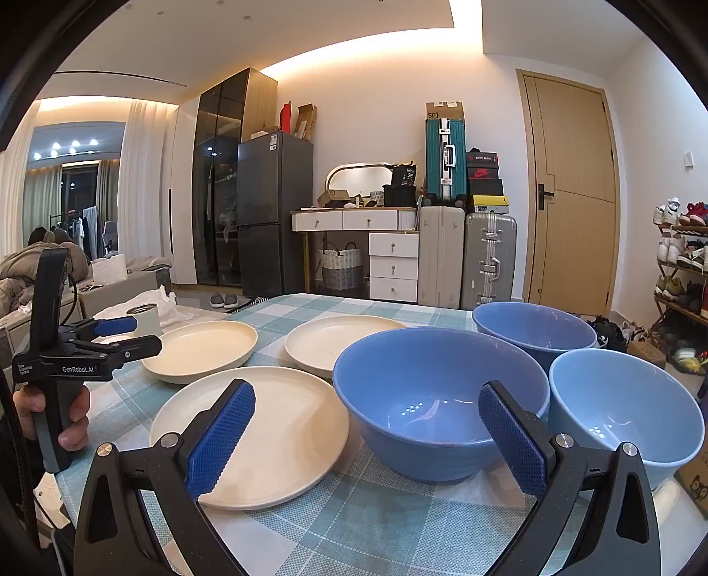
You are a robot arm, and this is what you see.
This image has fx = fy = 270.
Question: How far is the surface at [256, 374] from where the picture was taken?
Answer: 28 centimeters.

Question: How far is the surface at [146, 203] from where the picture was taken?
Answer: 212 centimeters.

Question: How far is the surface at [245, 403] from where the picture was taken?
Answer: 9 centimeters.

